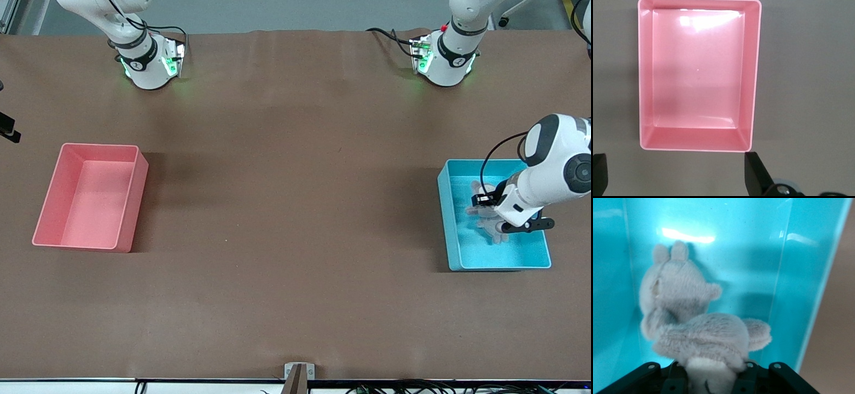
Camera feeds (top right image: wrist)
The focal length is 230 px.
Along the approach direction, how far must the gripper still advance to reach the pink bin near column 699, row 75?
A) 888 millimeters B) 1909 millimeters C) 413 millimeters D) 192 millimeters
C)
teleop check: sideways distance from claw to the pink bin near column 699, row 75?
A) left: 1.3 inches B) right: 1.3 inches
B)
